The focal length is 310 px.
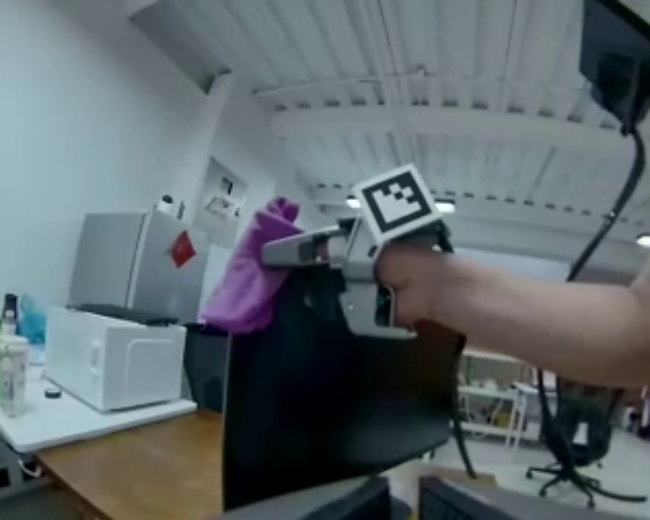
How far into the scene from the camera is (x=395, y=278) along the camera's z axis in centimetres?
28.2

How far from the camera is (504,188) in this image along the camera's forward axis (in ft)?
9.686

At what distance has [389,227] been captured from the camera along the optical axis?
0.279 m

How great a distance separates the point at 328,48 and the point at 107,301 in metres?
1.922

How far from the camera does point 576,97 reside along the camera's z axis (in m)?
1.580

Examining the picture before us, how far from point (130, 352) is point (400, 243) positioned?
0.847m

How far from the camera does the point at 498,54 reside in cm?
157.2

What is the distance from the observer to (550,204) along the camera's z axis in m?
2.953

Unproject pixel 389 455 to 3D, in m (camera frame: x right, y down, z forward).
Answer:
(0.111, 0.360, 0.489)

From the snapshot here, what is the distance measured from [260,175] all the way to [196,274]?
1290mm

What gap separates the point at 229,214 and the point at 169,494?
211.3cm

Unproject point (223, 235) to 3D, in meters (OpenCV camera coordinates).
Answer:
(-0.753, -0.194, 2.346)

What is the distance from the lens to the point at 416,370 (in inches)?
21.75

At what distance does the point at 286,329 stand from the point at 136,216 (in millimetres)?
1343

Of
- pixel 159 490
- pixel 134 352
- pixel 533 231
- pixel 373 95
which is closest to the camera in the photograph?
pixel 159 490

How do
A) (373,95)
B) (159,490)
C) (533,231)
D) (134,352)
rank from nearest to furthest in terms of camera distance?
(159,490) < (134,352) < (373,95) < (533,231)

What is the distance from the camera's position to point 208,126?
85.93 inches

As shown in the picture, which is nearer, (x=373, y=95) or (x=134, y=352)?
(x=134, y=352)

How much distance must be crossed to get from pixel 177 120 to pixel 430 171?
7.502 ft

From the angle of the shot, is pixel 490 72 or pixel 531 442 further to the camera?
pixel 531 442

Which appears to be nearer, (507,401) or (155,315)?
(155,315)

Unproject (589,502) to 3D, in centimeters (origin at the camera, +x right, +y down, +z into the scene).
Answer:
(168.8, 152.1, 114.3)

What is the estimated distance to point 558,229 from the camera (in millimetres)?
3014
